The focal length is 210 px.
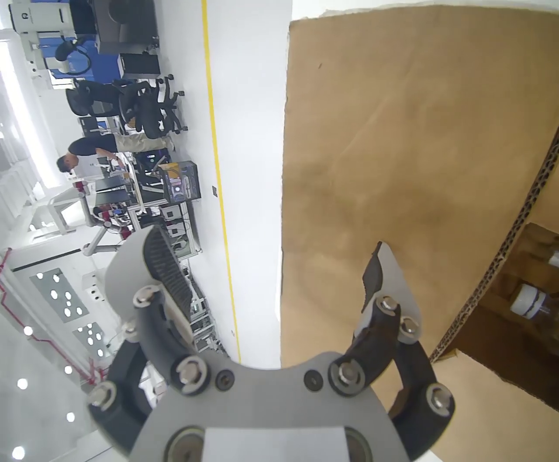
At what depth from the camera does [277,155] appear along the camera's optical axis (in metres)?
1.40

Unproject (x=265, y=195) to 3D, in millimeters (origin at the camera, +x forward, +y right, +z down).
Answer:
(1667, -51, -299)

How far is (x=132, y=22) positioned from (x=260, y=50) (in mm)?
2281

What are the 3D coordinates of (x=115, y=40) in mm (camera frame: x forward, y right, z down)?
(2208, -1825, -2248)

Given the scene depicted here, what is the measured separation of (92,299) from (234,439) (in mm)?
6835

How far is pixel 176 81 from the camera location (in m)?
2.35

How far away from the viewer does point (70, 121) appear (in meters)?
3.94

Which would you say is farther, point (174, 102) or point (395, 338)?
point (174, 102)

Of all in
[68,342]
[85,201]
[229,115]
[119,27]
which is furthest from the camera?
[68,342]

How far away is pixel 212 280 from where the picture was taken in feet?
12.26

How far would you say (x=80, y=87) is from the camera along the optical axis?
2.04m

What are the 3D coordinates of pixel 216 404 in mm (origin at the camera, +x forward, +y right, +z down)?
(55, -15, 47)

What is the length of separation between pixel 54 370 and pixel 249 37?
7.34 metres

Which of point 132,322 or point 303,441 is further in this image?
point 132,322

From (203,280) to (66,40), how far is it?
405.2cm

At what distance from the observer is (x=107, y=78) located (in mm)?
2811

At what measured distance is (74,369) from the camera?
15.921 ft

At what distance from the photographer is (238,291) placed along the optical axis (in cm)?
285.1

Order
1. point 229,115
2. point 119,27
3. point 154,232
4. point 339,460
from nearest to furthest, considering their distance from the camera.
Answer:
point 339,460 → point 154,232 → point 229,115 → point 119,27

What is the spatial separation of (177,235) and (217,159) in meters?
1.86

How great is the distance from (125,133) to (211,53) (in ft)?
6.00

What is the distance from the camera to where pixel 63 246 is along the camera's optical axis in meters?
4.33
